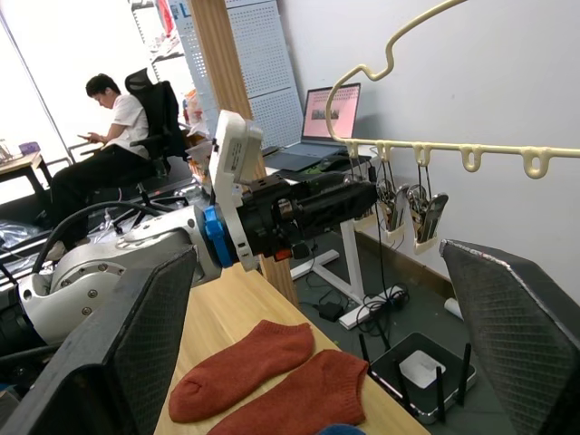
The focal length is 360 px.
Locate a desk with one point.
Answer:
(20, 165)

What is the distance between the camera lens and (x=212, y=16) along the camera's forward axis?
0.48m

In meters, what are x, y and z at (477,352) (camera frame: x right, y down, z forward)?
(0.047, 0.035, 0.088)

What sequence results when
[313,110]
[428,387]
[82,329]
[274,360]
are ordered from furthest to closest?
[313,110]
[428,387]
[274,360]
[82,329]

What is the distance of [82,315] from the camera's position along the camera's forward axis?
244 mm

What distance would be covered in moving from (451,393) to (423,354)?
0.14 metres

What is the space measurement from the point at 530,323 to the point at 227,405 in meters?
0.39

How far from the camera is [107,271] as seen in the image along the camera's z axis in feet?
0.81

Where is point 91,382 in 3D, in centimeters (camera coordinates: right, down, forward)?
(-3.3, 2.8, 5.8)

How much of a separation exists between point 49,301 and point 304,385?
0.27m

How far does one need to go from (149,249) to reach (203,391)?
0.23 m

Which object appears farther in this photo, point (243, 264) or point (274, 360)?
point (274, 360)

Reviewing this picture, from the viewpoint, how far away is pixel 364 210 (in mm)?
292

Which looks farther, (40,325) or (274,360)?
(274,360)

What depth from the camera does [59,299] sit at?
23.9 centimetres

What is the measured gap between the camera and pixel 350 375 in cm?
38.8

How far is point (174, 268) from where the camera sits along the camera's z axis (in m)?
0.09

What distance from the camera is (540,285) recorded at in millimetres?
70
